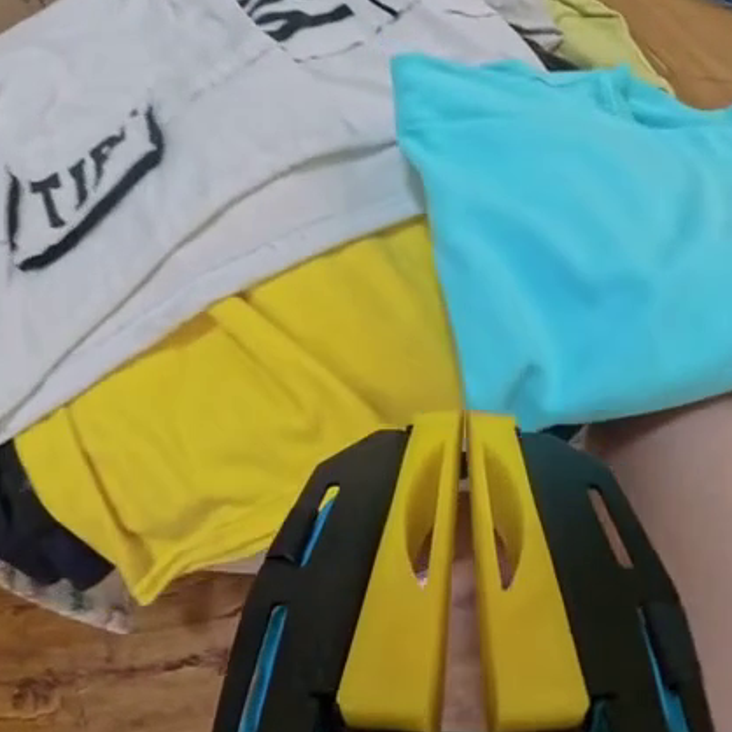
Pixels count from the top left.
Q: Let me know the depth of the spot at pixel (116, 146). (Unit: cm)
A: approximately 32.0 cm
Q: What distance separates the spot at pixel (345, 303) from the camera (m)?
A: approximately 0.262 m
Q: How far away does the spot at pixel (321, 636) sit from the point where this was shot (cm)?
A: approximately 6.9 cm
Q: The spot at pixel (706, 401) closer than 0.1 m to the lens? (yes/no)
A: no
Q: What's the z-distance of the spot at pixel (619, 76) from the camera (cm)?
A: approximately 32.8 cm
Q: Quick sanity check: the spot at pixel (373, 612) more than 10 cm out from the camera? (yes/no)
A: no
